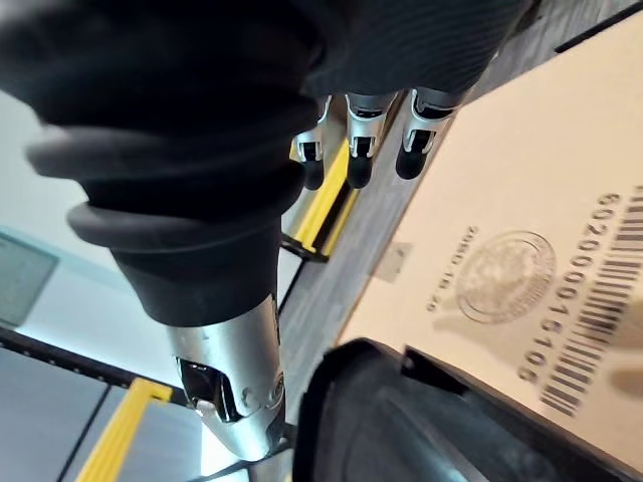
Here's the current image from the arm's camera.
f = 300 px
ok so the surface at (x=351, y=379) and the surface at (x=401, y=390), which one is further away from the camera in this shot
Return JSON.

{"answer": "surface at (x=351, y=379)"}

Estimate the camera's range to the surface at (x=314, y=148). I need it in cm. Return JSON.

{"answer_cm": 13.9}

Is it the surface at (x=263, y=295) or the surface at (x=571, y=190) that's closer to the camera? Return JSON.

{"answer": "surface at (x=263, y=295)"}

distance camera the surface at (x=300, y=171)
I need it in cm. Return JSON.

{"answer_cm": 6.4}

Depth to the surface at (x=493, y=404), please. I need it in cm. Return JSON.

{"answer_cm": 13.5}

